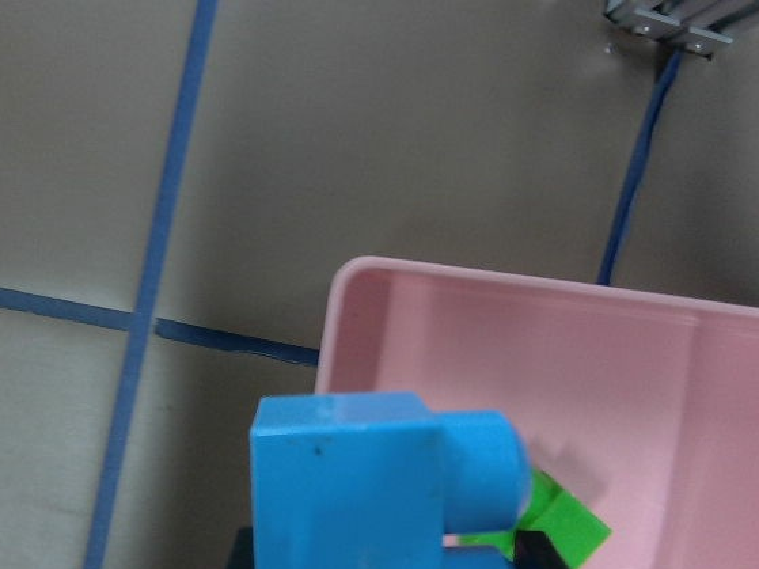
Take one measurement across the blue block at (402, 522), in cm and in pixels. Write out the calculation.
True span ≈ 5.4 cm
Edge pixels: (254, 522), (513, 522)
Span in the image = 513 − 254 = 259 px
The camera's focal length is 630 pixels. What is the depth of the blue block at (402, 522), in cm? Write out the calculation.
Distance = focal length × true span ÷ span in the image = 630 × 5.4 ÷ 259 = 13.1 cm
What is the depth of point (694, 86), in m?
0.347
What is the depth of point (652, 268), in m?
0.357
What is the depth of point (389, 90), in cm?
33.0
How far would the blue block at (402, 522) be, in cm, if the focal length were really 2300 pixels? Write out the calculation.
Distance = focal length × true span ÷ span in the image = 2300 × 5.4 ÷ 259 = 48.0 cm
